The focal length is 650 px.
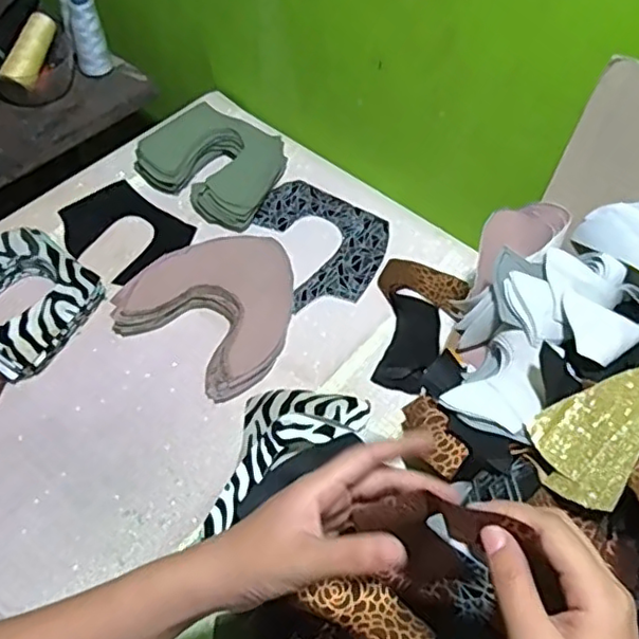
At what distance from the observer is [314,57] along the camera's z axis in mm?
767

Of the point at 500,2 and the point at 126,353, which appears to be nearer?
the point at 500,2

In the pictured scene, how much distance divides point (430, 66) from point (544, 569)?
515 millimetres

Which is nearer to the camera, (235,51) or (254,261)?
(254,261)

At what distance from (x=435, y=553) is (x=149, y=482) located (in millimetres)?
297

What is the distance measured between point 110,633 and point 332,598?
175mm

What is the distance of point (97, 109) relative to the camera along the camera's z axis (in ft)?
2.938

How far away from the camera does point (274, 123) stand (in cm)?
91.0

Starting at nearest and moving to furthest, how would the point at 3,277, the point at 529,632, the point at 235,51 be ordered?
the point at 529,632, the point at 3,277, the point at 235,51

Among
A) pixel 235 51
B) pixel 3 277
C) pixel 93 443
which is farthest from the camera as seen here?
pixel 235 51

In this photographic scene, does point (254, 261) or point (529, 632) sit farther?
point (254, 261)

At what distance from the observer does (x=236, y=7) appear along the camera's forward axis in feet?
2.610

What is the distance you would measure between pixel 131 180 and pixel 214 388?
309 mm

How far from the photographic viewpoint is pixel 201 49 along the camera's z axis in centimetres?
88.9

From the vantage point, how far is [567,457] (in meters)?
0.474

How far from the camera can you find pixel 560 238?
57.6cm

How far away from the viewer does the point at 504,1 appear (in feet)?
1.836

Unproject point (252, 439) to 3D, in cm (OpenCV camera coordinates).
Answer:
(-6.3, 11.3, 61.9)

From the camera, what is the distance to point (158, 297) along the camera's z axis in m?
0.688

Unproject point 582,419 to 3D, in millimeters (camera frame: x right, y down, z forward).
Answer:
(197, 74, 486)

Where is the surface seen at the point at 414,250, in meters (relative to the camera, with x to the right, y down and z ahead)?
(0.112, -0.083, 0.764)

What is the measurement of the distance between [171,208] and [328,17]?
0.946ft

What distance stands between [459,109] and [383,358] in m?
0.271
